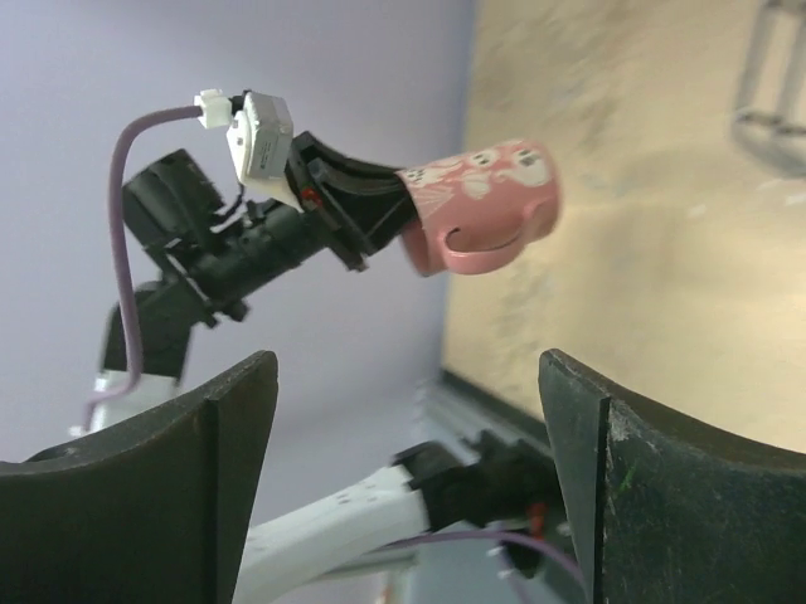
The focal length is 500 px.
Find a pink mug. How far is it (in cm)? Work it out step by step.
Location: (488, 201)
Edge pixels: (403, 232), (559, 189)
Span in the image = sqrt((559 - 403)^2 + (232 - 189)^2) = 162 px
True span ≈ 12.5 cm
Depth = focal length * true span / span in the image = 500 * 12.5 / 162 = 38.6 cm
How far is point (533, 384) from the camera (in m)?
0.571
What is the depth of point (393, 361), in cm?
79.7
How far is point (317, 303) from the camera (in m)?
0.736
